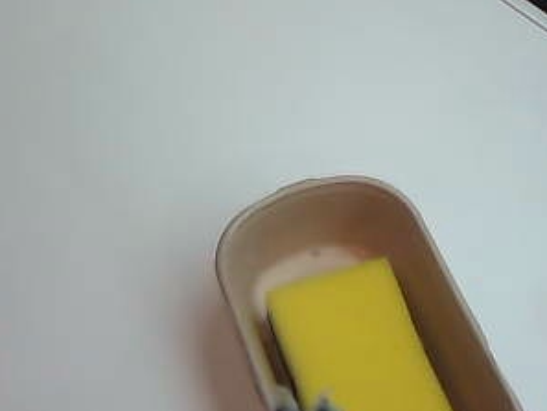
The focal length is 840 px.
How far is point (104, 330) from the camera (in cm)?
45.1
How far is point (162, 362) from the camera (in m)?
0.44
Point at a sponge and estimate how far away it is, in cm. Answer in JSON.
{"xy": [341, 325], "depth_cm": 42.5}
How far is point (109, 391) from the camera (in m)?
0.43
